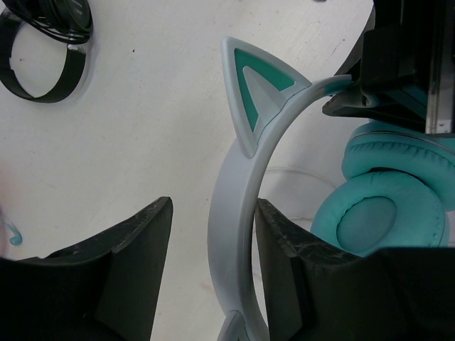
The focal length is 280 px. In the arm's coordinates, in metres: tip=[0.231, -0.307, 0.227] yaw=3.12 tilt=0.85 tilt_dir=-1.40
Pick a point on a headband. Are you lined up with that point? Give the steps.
Headband: at (234, 235)
Going straight down, the gripper lands at: (212, 204)
Error right in the picture ≈ 0.016 m
Error up in the picture ≈ -0.010 m
Picture right, in the arm's axes = (cos(yaw), sin(yaw)) = (cos(3.12), sin(3.12)) = (-1.000, 0.022)
Picture up, in the arm's axes = (-sin(yaw), cos(yaw)) = (-0.022, -1.000)
Move = error right × picture right + error up × picture up = 0.016 × (-1.000, 0.022) + (-0.010) × (-0.022, -1.000) = (-0.016, 0.010) m
Target = tip + move = (0.231, -0.307) + (-0.016, 0.010) = (0.215, -0.297) m
Length of the move = √((-0.016)² + 0.010²) = 0.019 m
Lined up (within 0.02 m)? 0.019 < 0.02, so yes
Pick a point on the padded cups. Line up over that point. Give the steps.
Padded cups: at (380, 221)
Going straight down, the gripper lands at: (212, 204)
Error right in the picture ≈ 0.098 m
Error up in the picture ≈ -0.016 m
Picture right, in the arm's axes = (cos(yaw), sin(yaw)) = (cos(3.12), sin(3.12)) = (-1.000, 0.022)
Picture up, in the arm's axes = (-sin(yaw), cos(yaw)) = (-0.022, -1.000)
Move = error right × picture right + error up × picture up = 0.098 × (-1.000, 0.022) + (-0.016) × (-0.022, -1.000) = (-0.098, 0.018) m
Target = tip + move = (0.231, -0.307) + (-0.098, 0.018) = (0.133, -0.289) m
Length of the move = √((-0.098)² + 0.018²) = 0.100 m
Lined up before the move (within 0.02 m)? 0.100 ≥ 0.02, so no
